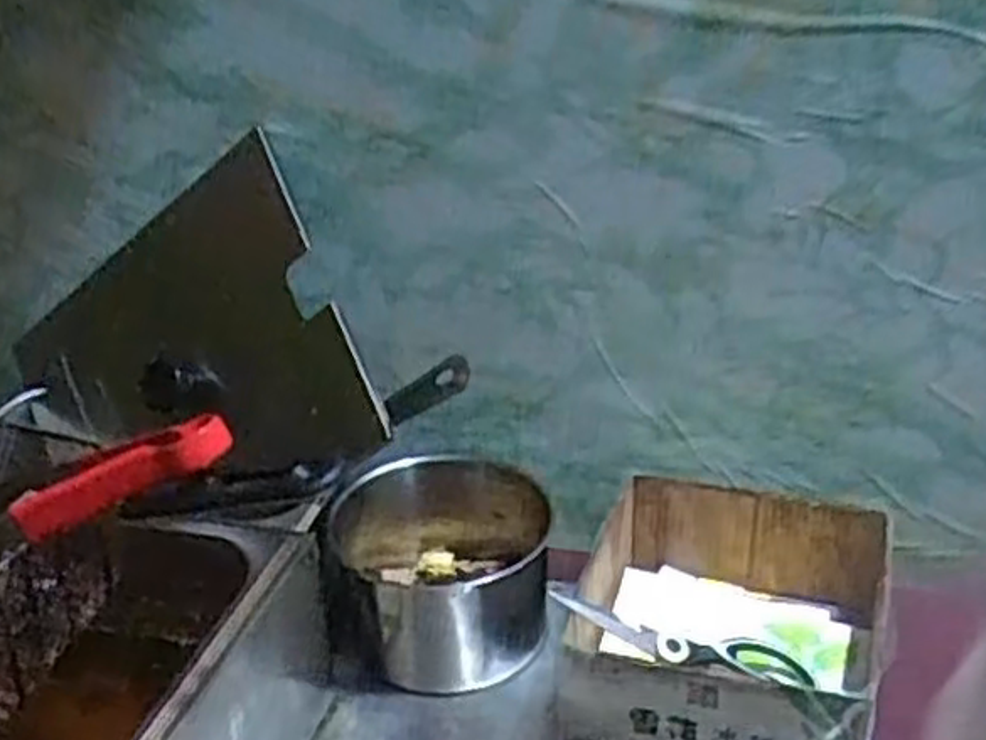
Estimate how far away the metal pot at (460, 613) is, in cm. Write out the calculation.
Edge pixels: (435, 455), (435, 695)
Actual size ≈ 19.5 cm
Size in pixels = 695 − 455 = 240 px
Focal length ≈ 1110 px
Depth = focal length × actual size / size in pixels = 1110 × 19.5 / 240 = 90.2 cm
